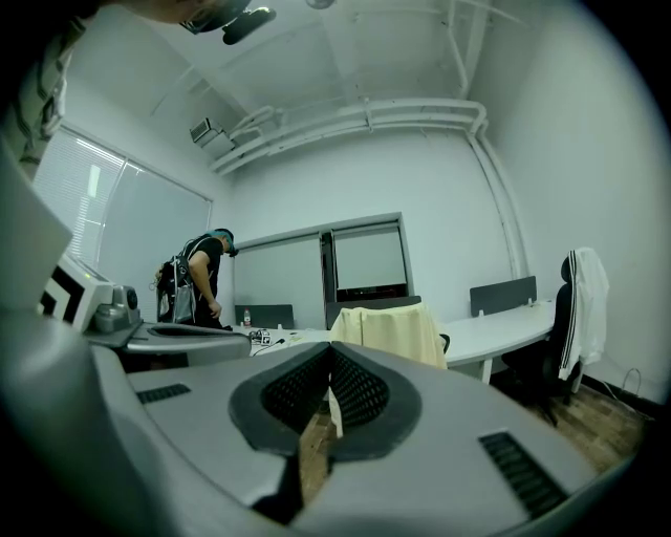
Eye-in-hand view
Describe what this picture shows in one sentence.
A wide-angle view past a grey gripper shows a white-walled office with desks, chairs draped with clothing, and a person in a cap and backpack leaning forward on the left.
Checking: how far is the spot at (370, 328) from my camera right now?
From the viewpoint of this photo, the spot at (370, 328) is 0.45 m away.
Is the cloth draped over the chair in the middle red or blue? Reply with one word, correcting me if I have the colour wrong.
Yellow
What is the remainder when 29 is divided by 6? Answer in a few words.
The remainder is 5
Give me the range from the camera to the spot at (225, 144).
The camera sees the spot at (225, 144) at a depth of 1.52 m.
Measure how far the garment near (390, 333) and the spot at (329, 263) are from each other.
The distance of the garment near (390, 333) from the spot at (329, 263) is about 1.29 m.
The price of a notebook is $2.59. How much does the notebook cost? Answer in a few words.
$2.59
